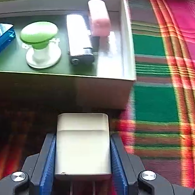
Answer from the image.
depth of the white charger located at (82, 144)
[centimetres] Just the number. -> 10.8
I'd like to know the width of the white charger located at (82, 144). [centimetres] Just the number. -> 3.1
So how far is the white charger located at (82, 144) from the green box located at (19, 81)? [centimetres] Just the number. -> 6.2
